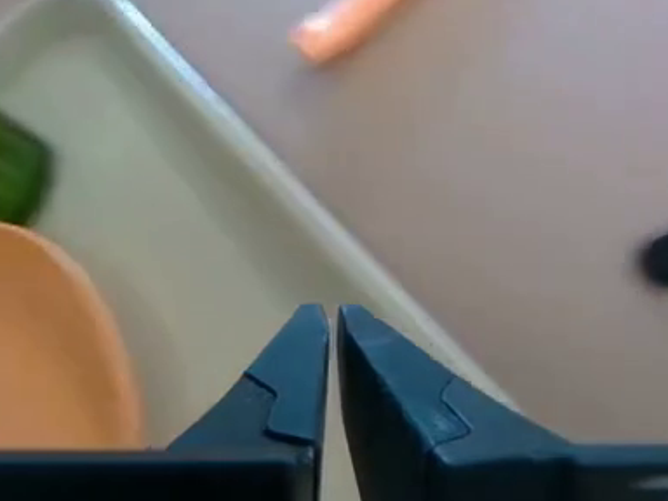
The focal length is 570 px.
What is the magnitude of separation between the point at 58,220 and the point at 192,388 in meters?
0.126

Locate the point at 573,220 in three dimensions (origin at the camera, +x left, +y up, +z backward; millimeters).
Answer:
(-86, 11, -211)

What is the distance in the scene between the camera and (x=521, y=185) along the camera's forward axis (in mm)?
220

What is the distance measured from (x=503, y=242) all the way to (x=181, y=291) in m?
0.140

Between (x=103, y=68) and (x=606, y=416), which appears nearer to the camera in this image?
(x=606, y=416)

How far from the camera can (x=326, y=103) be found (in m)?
0.257

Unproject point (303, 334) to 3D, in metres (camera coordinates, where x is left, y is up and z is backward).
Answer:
(0.005, -0.013, -0.089)

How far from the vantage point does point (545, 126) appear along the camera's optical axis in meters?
0.224

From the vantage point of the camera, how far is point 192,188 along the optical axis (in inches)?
10.69

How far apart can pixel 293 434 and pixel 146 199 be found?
24.2 centimetres

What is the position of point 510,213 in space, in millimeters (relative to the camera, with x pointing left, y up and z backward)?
(-66, 14, -218)

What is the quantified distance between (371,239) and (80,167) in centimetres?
17.2

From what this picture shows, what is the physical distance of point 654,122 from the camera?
212 mm

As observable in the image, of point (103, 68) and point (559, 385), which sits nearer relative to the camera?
point (559, 385)

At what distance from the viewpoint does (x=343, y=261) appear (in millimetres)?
229

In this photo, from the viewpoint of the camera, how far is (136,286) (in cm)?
26.4

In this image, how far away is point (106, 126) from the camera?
30.3 cm

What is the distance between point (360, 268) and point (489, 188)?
0.193 feet

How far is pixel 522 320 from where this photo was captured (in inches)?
8.12

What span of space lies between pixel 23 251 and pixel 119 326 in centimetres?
5.5
